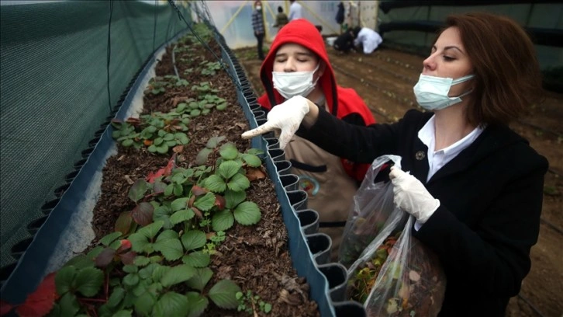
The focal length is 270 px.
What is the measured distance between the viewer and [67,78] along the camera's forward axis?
1.81m

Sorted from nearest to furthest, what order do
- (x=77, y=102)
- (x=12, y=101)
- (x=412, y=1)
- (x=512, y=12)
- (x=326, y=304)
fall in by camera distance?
(x=326, y=304) → (x=12, y=101) → (x=77, y=102) → (x=512, y=12) → (x=412, y=1)

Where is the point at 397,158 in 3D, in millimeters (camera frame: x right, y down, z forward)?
(590, -2, 1389)

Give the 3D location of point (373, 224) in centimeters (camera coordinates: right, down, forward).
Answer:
(49, 35, 146)

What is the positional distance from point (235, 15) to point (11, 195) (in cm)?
1383

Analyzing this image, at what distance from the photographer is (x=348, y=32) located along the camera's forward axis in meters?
10.9

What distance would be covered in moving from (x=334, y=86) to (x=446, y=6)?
8547 millimetres

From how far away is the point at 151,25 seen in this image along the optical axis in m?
5.51

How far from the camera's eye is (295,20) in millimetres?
1903

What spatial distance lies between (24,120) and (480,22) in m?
2.14

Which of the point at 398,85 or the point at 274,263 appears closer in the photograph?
the point at 274,263

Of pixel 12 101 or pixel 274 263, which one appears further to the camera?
pixel 12 101

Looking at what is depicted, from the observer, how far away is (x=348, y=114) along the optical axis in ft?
6.34

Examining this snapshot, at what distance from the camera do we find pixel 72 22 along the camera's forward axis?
6.74 feet

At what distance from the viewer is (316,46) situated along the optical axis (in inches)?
69.0

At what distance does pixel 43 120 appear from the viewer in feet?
4.78

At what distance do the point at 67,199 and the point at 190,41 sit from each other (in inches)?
200

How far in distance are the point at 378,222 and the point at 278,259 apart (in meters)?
0.71

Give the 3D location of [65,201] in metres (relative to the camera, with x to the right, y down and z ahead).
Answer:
(-0.90, 0.18, 1.13)

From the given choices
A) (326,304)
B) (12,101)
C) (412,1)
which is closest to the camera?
(326,304)

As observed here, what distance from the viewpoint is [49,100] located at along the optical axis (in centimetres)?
154

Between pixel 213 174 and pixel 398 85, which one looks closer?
pixel 213 174

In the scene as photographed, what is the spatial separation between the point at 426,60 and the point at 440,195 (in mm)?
661
